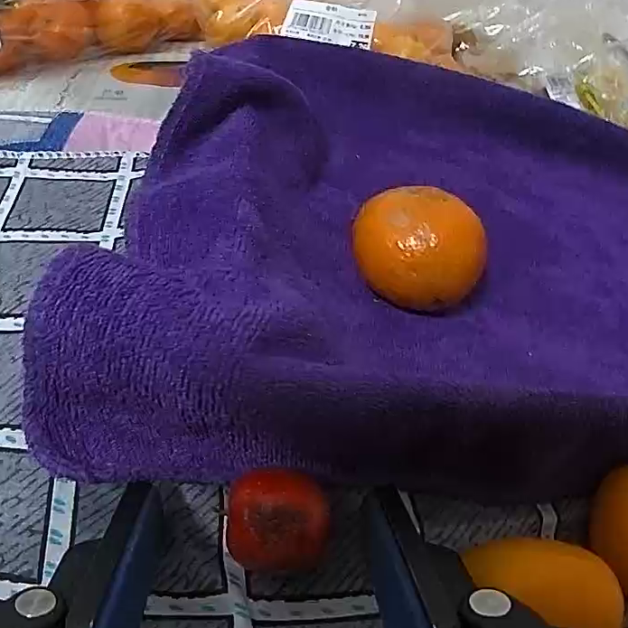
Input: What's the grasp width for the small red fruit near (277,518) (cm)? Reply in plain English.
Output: To grasp the small red fruit near (277,518), the gripper must open about 2.1 cm.
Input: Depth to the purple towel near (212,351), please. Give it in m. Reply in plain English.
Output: The z-distance from the camera to the purple towel near (212,351) is 0.102 m.
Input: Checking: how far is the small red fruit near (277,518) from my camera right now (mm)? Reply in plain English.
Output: Measured from the camera, the small red fruit near (277,518) is 107 mm away.
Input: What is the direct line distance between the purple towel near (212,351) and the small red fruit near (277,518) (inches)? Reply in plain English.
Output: A straight line from the purple towel near (212,351) to the small red fruit near (277,518) would be 1.4 in long.
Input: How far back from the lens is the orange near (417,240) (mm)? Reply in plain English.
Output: The orange near (417,240) has a depth from the camera of 153 mm.
